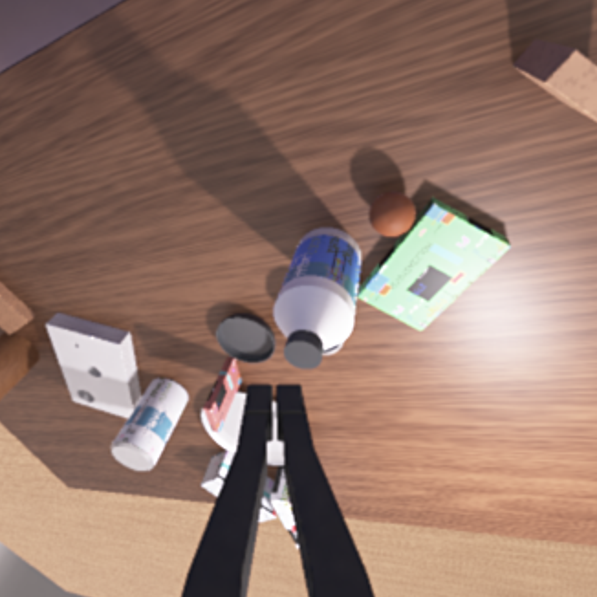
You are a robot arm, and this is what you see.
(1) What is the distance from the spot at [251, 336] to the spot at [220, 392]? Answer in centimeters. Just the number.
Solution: 8.4
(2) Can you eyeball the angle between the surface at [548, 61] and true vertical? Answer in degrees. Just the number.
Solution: 0
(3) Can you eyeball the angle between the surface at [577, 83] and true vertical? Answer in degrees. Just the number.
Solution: 90
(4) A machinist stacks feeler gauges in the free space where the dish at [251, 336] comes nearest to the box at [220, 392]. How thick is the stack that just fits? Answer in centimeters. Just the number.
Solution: 1.8
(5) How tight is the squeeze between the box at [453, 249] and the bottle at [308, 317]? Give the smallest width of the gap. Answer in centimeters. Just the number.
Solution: 1.4
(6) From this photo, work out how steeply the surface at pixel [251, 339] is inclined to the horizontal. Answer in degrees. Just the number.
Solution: 0
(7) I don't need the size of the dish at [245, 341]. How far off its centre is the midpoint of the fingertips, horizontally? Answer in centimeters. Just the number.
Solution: 24.9
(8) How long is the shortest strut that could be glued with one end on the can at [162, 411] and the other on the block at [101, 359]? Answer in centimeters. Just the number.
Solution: 2.5
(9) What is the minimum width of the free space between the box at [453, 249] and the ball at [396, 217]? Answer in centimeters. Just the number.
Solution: 0.6
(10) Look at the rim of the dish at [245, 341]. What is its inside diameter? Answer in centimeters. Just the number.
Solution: 7.6
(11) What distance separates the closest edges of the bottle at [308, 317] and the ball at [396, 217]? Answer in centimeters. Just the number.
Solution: 3.1
